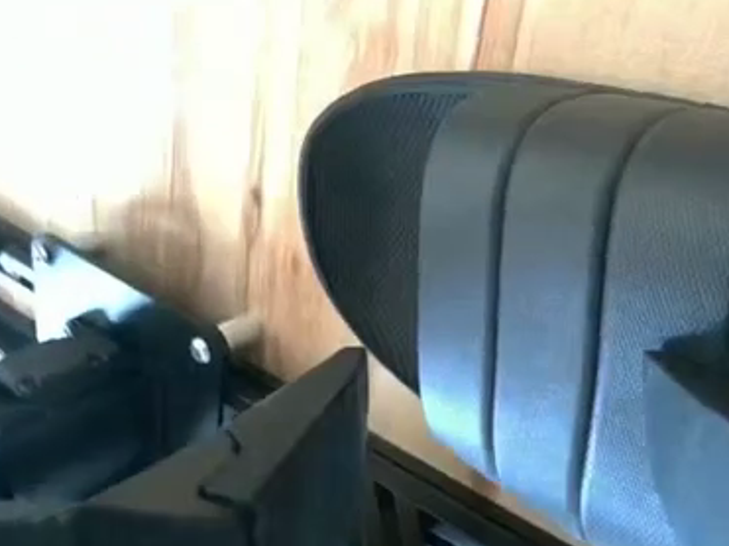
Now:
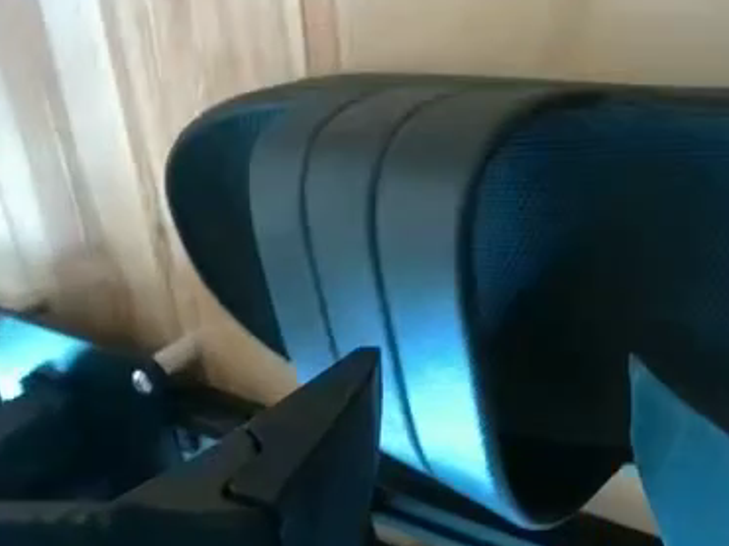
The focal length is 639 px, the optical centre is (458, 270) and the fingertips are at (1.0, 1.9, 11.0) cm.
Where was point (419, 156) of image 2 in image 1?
[686, 160]
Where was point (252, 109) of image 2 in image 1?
[425, 89]
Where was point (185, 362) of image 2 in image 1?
[248, 339]
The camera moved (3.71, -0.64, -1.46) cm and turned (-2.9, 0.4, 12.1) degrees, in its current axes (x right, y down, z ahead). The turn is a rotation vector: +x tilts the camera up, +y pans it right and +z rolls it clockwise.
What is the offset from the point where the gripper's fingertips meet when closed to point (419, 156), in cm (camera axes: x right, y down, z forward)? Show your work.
Match in image 1: (686, 160)
Lens distortion: small
Without the rotation = (686, 160) rotated by (2.9, -0.4, -12.1) degrees = (652, 81)
Parallax in x = 652 − 419 = 233 px
Pixels from centre = 652 − 458 = 194 px
Depth = (focal length × move right − pixels from centre × move ahead) ÷ parallax = (639 × 3.71 − 194 × (-1.46)) ÷ 233 = (2370.69 − (-283.24)) ÷ 233 = 2653.93 ÷ 233 = 11.4 cm
Right of the camera = (x − centre x) × depth ÷ focal length = (419 − 458) × 11.4 ÷ 639 = -0.7 cm
Down from the camera = (y − centre y) × depth ÷ focal length = (156 − 270) × 11.4 ÷ 639 = -2.0 cm
From the fingertips = (right, down, depth) − fingertips = (-0.7, -2.0, 11.4) − (1.0, 1.9, 11.0) = (-1.7, -3.9, 0.4) cm
Between the fingers? no
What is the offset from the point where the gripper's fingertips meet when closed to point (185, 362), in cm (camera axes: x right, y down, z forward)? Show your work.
Match in image 1: (248, 339)
Lens distortion: small
Without the rotation = (248, 339) rotated by (2.9, -0.4, -12.1) degrees = (260, 350)
Parallax in x = 260 − 185 = 75 px
Pixels from centre = 260 − 458 = -198 px
Depth = (focal length × move right − pixels from centre × move ahead) ÷ parallax = (639 × 3.71 − (-198) × (-1.46)) ÷ 75 = (2370.69 − 289.08) ÷ 75 = 2081.61 ÷ 75 = 27.8 cm
Right of the camera = (x − centre x) × depth ÷ focal length = (185 − 458) × 27.8 ÷ 639 = -11.9 cm
Down from the camera = (y − centre y) × depth ÷ focal length = (362 − 270) × 27.8 ÷ 639 = 4.0 cm
From the fingertips = (right, down, depth) − fingertips = (-11.9, 4.0, 27.8) − (1.0, 1.9, 11.0) = (-12.9, 2.1, 16.8) cm
Between the fingers? no
